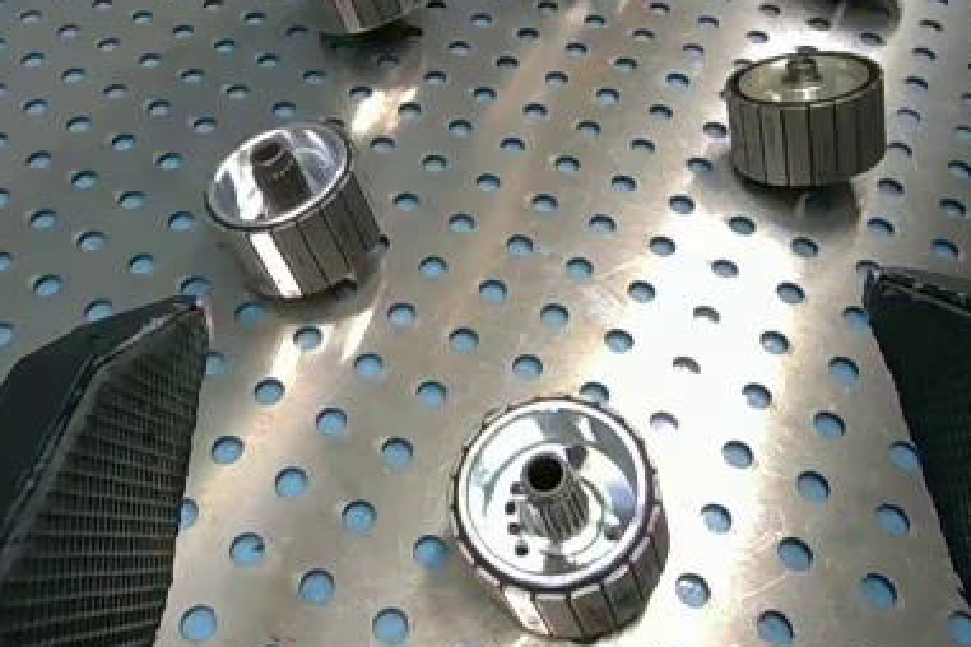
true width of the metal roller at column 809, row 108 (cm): 4
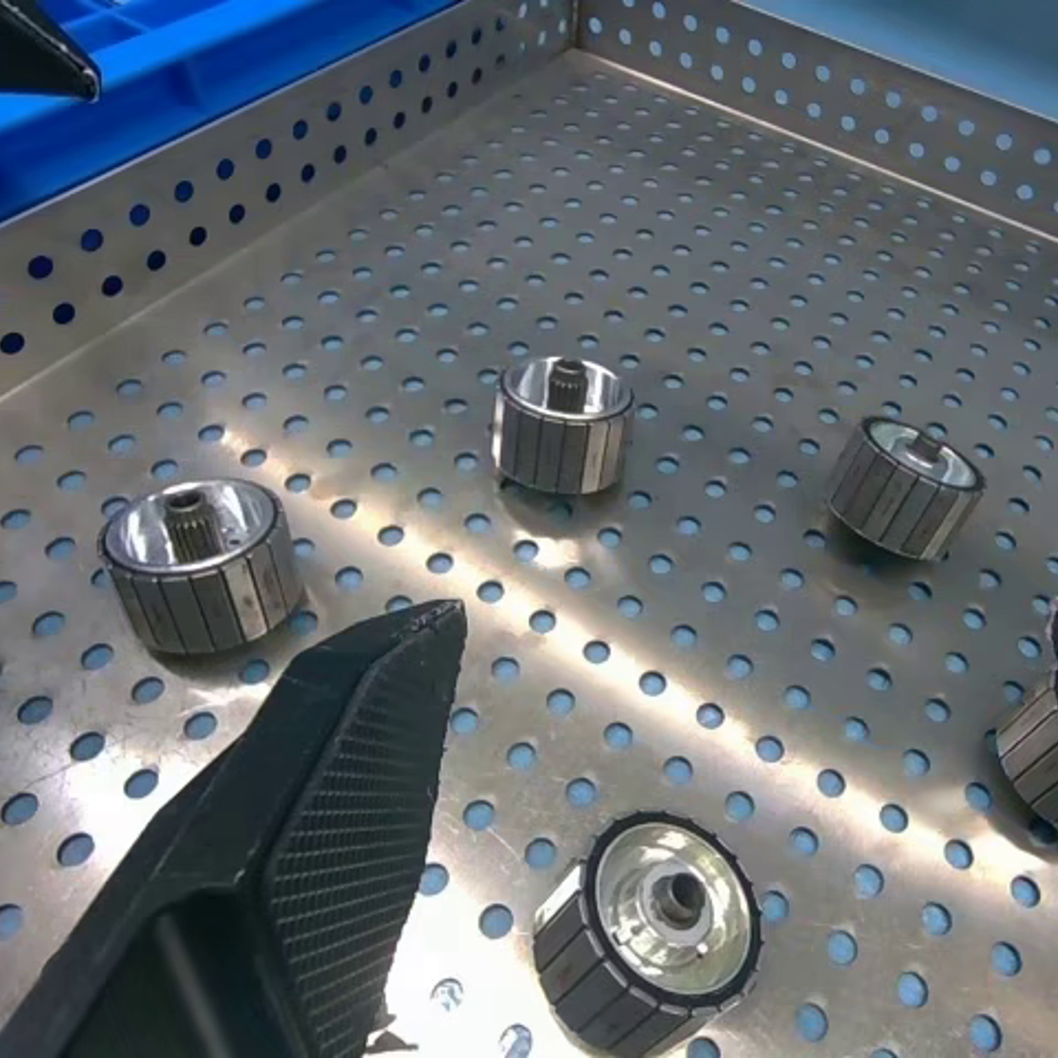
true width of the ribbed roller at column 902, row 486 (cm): 4
